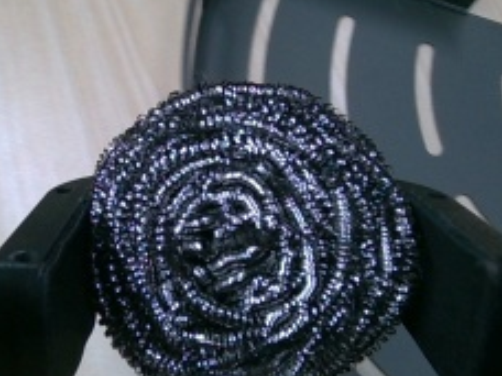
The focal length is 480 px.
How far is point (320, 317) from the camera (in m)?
0.069
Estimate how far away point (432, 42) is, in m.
0.233
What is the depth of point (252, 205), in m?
0.071
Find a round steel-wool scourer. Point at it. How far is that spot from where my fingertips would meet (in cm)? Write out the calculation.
Where the fingertips would meet: at (233, 201), depth ≈ 11.2 cm
Round steel-wool scourer: at (256, 249), depth ≈ 6.9 cm
Forward = object depth − fingertip depth = 6.9 − 11.2 = -4.3 cm
Right of the fingertips ≈ 0.0 cm
Down from the fingertips ≈ 0.4 cm
Distance = √(forward² + right² + down²) = √((-4.3)² + 0.0² + 0.4²) = 4.3 cm
